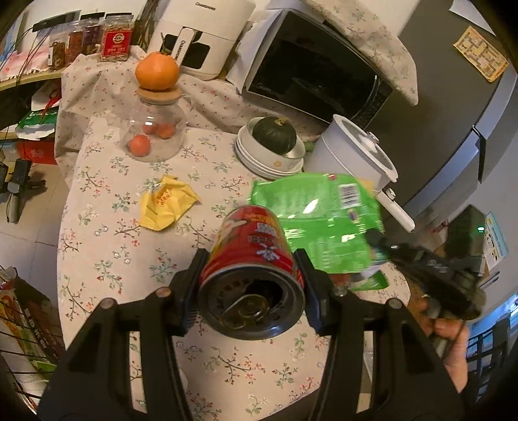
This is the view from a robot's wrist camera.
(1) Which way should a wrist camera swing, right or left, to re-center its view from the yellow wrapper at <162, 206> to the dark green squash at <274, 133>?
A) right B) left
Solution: A)
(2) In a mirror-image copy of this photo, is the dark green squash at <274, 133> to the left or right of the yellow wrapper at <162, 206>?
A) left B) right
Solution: A)
